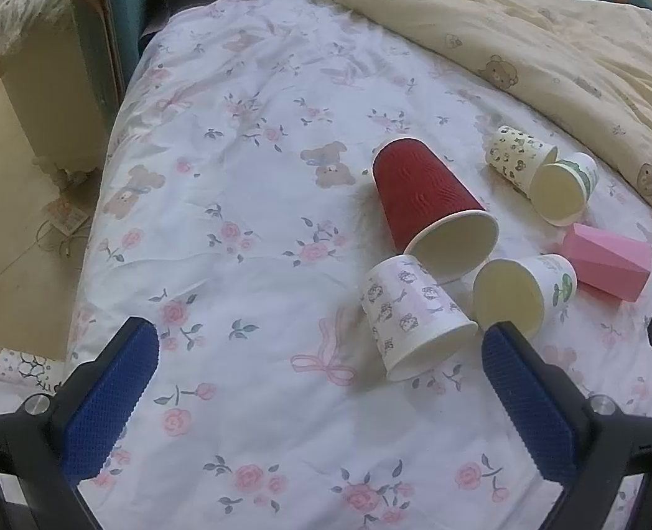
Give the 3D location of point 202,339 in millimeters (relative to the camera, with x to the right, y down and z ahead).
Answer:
(-88, 55, 262)

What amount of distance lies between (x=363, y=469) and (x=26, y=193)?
116.9 cm

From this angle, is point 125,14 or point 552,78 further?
point 552,78

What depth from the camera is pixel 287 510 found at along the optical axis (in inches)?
7.95

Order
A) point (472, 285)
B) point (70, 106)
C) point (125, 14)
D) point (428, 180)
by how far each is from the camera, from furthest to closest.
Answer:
point (70, 106), point (125, 14), point (472, 285), point (428, 180)

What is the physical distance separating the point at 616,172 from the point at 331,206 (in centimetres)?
43.3

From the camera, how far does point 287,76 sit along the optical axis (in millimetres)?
462

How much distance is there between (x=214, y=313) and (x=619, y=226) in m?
0.463

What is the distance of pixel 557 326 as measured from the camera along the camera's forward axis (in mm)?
305

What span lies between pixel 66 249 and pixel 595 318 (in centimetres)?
104.4

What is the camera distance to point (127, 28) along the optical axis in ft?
1.308

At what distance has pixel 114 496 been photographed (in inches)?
6.80

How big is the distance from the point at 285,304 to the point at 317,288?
0.030 meters

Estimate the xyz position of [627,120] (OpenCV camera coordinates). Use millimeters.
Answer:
(452, -194, 408)

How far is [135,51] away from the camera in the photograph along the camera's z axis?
440 mm

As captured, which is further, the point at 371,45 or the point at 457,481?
the point at 371,45

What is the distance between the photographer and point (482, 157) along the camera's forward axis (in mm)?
433

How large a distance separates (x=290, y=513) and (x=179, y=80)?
1.540 ft

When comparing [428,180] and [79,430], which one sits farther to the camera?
[428,180]

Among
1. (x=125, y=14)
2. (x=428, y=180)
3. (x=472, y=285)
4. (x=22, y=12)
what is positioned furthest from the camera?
(x=22, y=12)

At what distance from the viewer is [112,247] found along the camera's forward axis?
11.00 inches

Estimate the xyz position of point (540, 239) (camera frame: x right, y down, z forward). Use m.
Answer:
(0.232, -0.021, 0.367)

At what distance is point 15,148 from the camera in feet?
3.172
